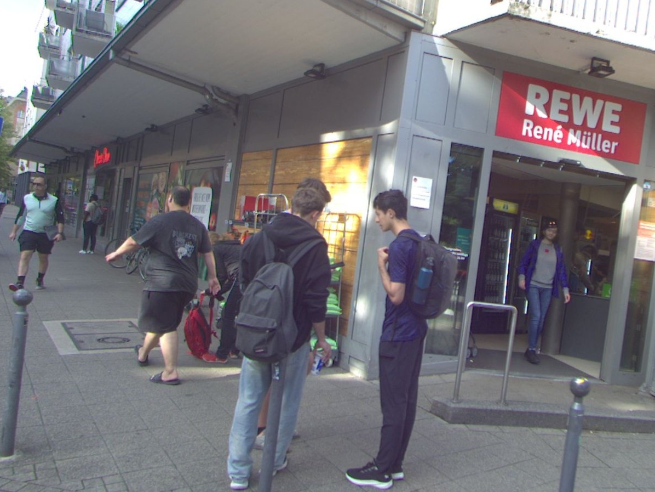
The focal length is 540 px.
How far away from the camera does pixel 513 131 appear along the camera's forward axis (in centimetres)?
561

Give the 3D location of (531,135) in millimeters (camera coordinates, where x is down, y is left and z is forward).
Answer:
(-1145, -2197, 5616)

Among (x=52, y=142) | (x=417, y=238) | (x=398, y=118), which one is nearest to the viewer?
(x=417, y=238)

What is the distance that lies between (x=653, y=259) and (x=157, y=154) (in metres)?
11.1

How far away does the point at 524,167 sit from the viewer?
268 inches

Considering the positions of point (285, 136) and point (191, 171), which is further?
point (191, 171)

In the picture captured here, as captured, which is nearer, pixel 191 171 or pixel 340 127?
pixel 340 127

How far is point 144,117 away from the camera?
42.1 ft

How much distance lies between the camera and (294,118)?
295 inches

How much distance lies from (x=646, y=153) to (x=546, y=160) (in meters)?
1.26

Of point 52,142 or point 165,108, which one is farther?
point 52,142

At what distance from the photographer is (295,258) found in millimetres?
2979

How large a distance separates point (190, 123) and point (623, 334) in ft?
29.7

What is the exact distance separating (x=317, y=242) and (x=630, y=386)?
15.7 ft

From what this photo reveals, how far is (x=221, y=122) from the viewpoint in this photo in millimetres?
9913

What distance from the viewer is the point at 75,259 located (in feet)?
49.4

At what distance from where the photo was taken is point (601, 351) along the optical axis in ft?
23.1

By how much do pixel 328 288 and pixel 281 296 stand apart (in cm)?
28

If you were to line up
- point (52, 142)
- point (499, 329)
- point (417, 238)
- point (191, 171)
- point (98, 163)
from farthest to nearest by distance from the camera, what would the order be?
point (52, 142) → point (98, 163) → point (191, 171) → point (499, 329) → point (417, 238)

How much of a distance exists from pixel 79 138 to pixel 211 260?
15974 millimetres

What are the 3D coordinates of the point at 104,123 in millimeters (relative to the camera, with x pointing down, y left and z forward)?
(-3045, 5673, 14755)

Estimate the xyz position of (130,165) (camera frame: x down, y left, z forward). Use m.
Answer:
(-2.17, 5.49, 16.00)

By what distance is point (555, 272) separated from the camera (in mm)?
6675
